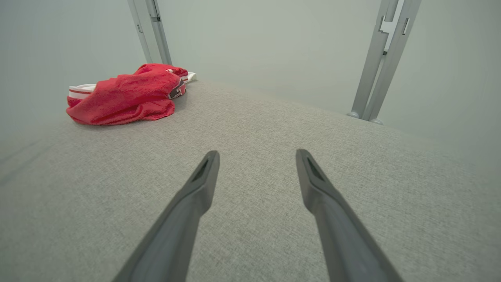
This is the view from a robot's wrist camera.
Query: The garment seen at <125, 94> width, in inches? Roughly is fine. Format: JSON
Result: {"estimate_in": 3}
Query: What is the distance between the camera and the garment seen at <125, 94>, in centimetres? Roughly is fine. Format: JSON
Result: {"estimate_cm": 31}
